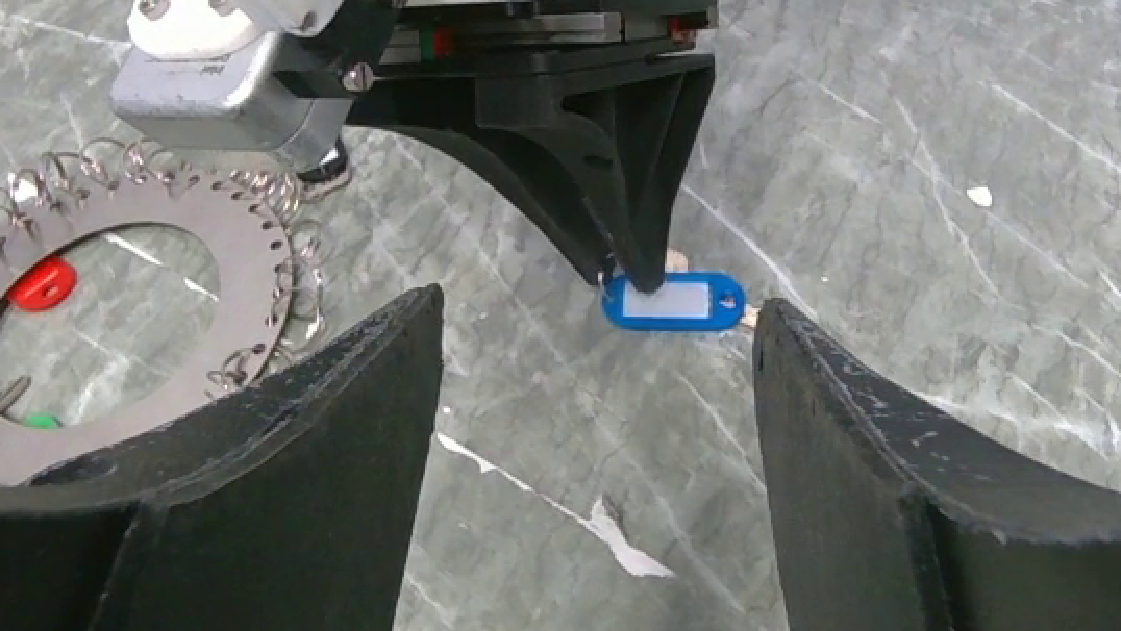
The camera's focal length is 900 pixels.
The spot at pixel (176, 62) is 15.9 cm above the table.
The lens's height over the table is 26.6 cm.
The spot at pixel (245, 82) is 16.2 cm above the table.
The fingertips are 13.9 cm off the table.
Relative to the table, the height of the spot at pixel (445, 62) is 12.4 cm.
